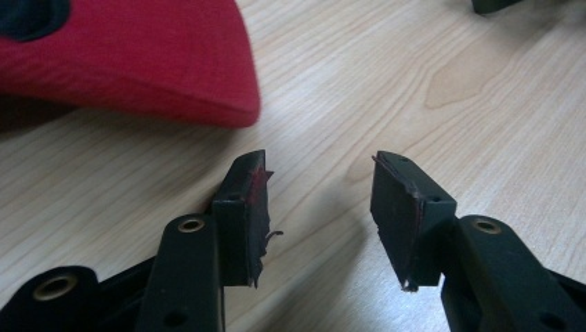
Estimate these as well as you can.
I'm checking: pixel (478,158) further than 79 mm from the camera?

Yes.

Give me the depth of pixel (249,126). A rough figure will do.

129 mm.

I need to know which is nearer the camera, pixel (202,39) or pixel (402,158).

Pixel (402,158).

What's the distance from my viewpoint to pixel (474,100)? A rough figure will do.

149 mm.

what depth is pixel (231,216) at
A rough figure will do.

71 mm.

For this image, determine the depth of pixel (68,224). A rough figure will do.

104 mm.

